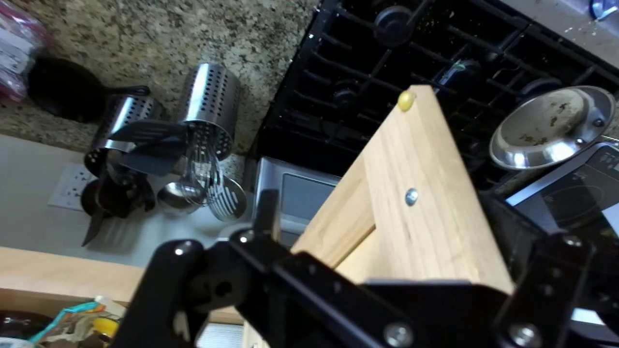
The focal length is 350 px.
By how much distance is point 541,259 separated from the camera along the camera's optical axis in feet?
0.316

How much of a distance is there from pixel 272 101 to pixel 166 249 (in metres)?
0.754

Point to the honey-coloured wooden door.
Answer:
[435,227]

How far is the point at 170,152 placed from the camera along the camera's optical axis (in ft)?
2.009

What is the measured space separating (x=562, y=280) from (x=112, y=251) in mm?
774

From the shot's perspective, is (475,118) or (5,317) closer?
(5,317)

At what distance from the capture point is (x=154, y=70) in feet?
2.478

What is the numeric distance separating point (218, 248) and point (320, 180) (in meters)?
0.722

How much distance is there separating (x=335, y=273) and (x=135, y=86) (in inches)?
32.30

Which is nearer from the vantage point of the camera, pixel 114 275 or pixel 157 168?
pixel 114 275

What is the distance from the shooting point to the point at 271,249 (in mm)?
108

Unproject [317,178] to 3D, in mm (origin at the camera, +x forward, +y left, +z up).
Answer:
(839, -14, -7)

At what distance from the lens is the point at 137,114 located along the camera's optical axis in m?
0.754

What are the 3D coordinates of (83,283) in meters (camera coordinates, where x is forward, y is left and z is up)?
(0.378, 0.243, -0.116)

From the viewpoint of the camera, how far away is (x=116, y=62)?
737 mm

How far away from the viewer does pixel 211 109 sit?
65.9 centimetres

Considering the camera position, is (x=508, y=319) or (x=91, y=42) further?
(x=91, y=42)

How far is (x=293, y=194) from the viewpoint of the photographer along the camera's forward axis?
78.3 cm
